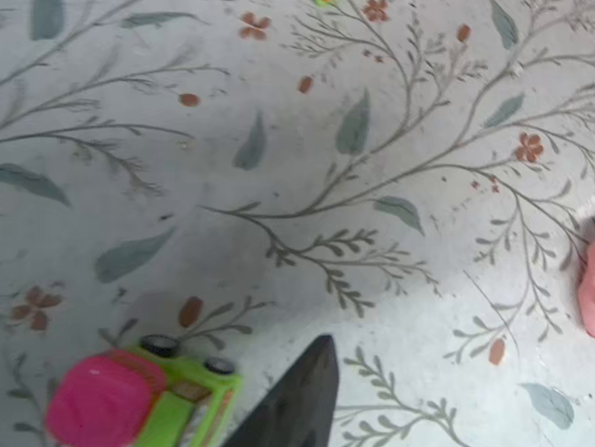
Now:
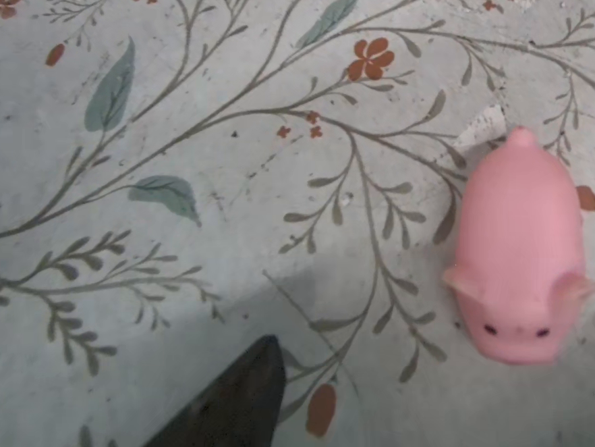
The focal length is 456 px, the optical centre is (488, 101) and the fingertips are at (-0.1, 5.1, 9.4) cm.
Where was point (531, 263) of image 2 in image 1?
out of view
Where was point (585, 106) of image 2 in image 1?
out of view
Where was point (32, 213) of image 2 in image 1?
[303, 205]
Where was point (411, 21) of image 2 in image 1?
[554, 128]
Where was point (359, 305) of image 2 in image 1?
[518, 298]
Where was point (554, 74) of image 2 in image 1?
out of view
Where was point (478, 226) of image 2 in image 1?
out of view
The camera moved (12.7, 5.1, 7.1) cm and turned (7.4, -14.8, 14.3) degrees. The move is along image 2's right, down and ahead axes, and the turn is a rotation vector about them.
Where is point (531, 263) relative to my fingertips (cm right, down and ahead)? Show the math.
Same point in image 1: out of view, so can't triangulate
Depth ≈ 9.8 cm
Right of the camera ≈ 0.9 cm
Down from the camera ≈ 3.3 cm
Offset = (right, down, depth) - fingertips = (0.9, 3.3, 9.8) - (-0.1, 5.1, 9.4) = (1.0, -1.8, 0.4) cm
Between the fingers? maybe
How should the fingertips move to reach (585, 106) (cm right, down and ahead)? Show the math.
Same point in image 1: out of view, so can't triangulate
Depth ≈ 13.6 cm
Right of the camera = (x - centre x) · depth / focal length = (585 - 488) · 13.6 / 456 = 2.9 cm
Down from the camera = (y - centre y) · depth / focal length = (106 - 101) · 13.6 / 456 = 0.1 cm
Offset = (right, down, depth) - fingertips = (2.9, 0.1, 13.6) - (-0.1, 5.1, 9.4) = (3.0, -5.0, 4.2) cm
Between the fingers? no
